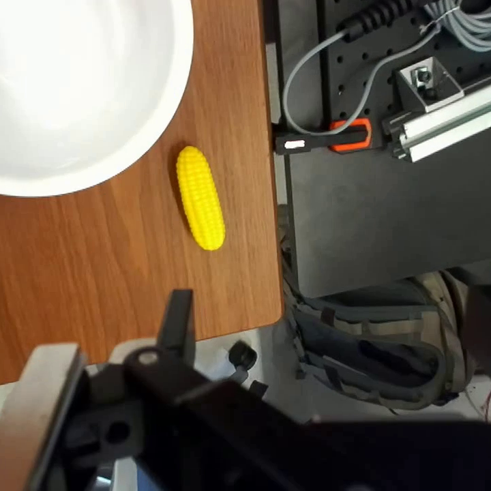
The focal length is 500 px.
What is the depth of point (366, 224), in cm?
53.8
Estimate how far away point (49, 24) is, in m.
0.361
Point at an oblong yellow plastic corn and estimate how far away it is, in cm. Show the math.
Position in the image: (200, 202)
Endpoints: (186, 146), (212, 249)
Apparent size = sqrt((212 - 186)^2 + (249 - 146)^2) = 106 px
True size: about 8.9 cm
Distance from the camera = focal length * true size / apparent size = 500 * 8.9 / 106 = 42.0 cm
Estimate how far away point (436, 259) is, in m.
0.578
